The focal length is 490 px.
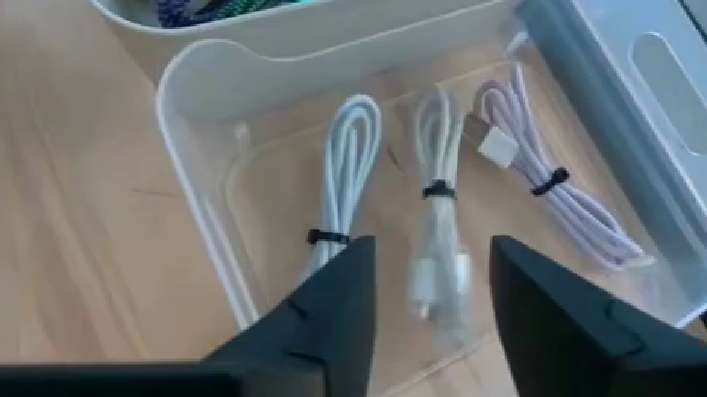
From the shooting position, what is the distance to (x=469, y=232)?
0.224 m

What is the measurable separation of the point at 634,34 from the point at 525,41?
5.7cm

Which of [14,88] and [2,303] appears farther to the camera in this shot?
[14,88]

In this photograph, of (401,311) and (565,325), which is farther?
(401,311)

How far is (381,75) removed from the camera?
0.225 m

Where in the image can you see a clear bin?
(657, 123)

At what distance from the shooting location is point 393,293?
0.212m

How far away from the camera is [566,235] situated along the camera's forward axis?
0.228 meters

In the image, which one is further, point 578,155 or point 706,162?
point 578,155

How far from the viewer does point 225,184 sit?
0.214 metres

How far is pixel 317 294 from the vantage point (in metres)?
0.077

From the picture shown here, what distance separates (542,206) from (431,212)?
6.0 cm

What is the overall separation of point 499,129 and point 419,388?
0.391 ft

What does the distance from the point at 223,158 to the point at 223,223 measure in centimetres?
2.9

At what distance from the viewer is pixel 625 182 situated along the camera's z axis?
23.3 centimetres

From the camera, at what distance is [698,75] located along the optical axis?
18.4 centimetres

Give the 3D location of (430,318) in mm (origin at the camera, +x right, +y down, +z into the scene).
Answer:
(33, 51, 210)

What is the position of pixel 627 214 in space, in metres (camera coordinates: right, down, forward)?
(0.134, 0.008, 0.230)
